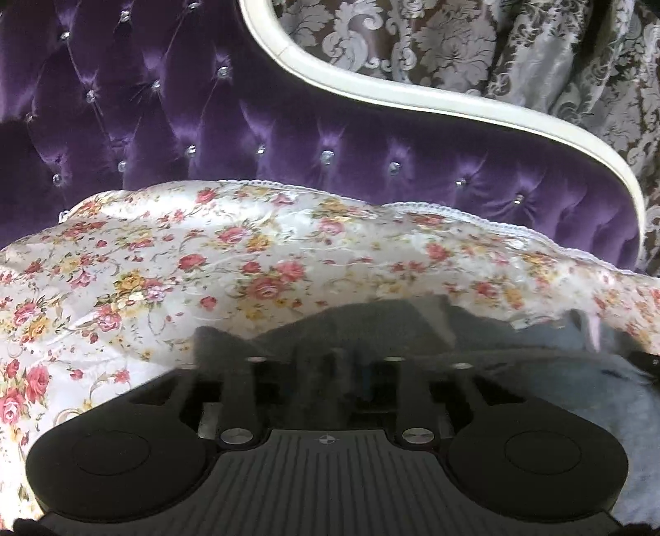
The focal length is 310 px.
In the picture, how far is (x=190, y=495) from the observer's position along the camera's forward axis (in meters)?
0.04

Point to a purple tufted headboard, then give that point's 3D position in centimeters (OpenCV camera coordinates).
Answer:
[206, 123], at (-16.2, -20.7, 35.5)

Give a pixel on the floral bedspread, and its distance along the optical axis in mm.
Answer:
[206,256], 251 mm

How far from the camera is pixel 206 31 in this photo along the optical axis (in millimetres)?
294

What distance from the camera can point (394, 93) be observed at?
36.4 cm

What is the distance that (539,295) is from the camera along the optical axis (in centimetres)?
26.7

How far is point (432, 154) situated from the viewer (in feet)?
1.23

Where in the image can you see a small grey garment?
(392,325)

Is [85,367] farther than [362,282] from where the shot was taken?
No

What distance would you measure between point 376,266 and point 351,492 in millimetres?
232

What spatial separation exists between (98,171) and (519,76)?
628mm

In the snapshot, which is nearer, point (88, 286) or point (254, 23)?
point (88, 286)

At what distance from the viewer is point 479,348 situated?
193mm

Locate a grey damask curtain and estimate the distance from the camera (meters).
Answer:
(495, 41), 0.292 meters

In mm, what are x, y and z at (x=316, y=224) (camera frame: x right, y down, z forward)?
(-9, -51, 298)

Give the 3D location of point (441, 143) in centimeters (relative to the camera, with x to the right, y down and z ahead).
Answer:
(15.7, -18.1, 36.8)

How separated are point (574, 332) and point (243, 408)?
294mm

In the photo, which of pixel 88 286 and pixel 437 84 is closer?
pixel 88 286

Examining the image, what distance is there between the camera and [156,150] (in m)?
0.35

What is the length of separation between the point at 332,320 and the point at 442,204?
0.948ft

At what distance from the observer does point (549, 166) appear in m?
0.35
